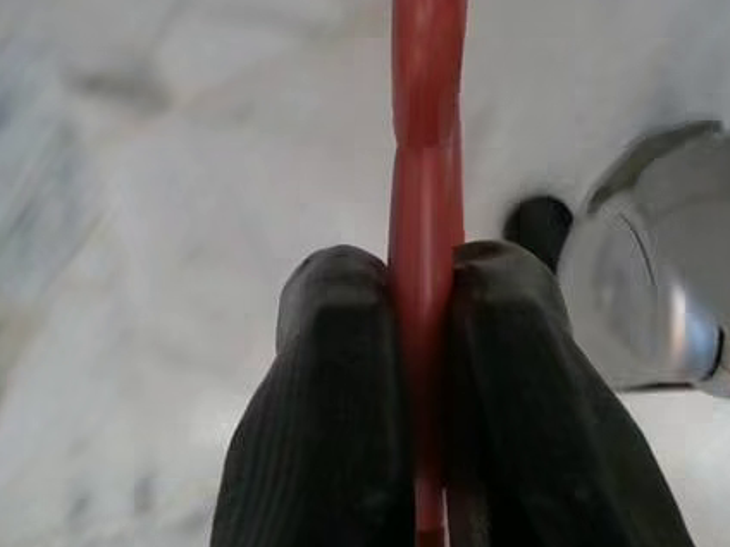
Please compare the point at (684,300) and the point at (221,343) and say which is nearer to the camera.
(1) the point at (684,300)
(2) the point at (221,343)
1
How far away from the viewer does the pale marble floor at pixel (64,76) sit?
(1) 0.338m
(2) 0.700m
2
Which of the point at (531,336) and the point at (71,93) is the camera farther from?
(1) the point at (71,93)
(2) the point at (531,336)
1
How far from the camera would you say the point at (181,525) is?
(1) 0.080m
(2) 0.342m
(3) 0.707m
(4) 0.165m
3
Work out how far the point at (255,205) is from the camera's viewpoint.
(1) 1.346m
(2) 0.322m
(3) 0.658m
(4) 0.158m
3
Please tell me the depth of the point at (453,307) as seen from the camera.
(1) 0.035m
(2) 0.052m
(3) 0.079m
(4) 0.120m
3
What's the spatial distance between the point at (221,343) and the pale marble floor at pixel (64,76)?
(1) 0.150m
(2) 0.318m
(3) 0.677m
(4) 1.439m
2
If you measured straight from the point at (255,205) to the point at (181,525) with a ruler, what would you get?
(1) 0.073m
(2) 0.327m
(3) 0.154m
2
